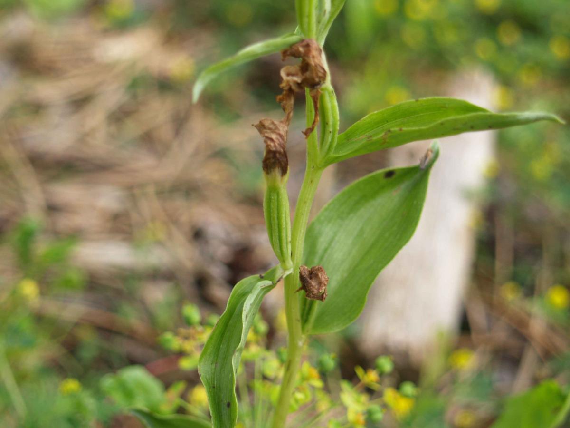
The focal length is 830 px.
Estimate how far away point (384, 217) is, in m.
0.226
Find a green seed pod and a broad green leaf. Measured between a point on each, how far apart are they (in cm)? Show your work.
Green seed pod: pixel (278, 216), depth ≈ 19.4 cm
Broad green leaf: pixel (424, 125), depth ≈ 19.8 cm
Offset across the image ≈ 4.1 cm
Depth offset = 19.8 − 19.4 = 0.4 cm
Straight-line distance = √(offset across the image² + depth offset²) = √(4.1² + 0.4²) = 4.1 cm
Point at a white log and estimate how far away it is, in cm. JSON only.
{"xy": [435, 242], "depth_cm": 44.8}
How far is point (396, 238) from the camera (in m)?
0.219
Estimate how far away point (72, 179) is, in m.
0.493
